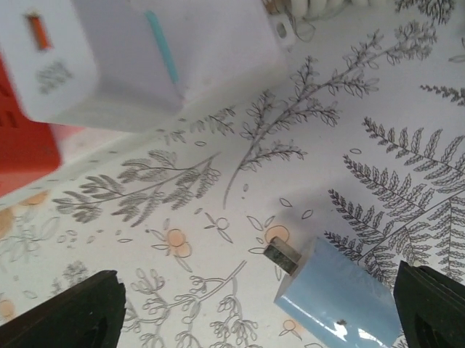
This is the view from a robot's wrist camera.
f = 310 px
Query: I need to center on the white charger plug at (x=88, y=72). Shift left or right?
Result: left
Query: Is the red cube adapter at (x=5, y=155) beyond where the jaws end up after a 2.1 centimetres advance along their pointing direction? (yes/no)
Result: yes
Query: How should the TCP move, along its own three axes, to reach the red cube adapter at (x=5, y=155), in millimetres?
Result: 106 left, 26 up and 42 forward
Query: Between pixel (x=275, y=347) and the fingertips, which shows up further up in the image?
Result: the fingertips
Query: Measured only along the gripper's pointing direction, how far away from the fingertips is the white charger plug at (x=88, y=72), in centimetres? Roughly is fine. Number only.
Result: 2
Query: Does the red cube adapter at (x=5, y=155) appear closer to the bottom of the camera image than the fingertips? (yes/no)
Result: no
